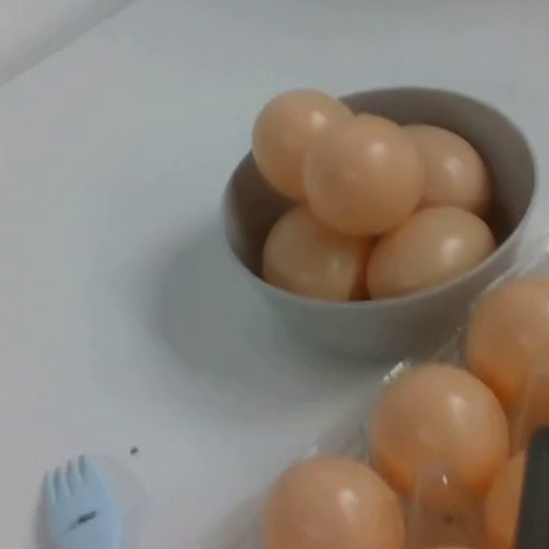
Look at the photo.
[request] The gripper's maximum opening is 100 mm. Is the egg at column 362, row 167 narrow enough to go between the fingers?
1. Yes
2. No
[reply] 1. Yes
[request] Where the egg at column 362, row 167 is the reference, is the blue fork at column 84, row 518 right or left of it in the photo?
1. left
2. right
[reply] 1. left
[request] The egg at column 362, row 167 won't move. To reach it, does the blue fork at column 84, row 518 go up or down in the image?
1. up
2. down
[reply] 1. up
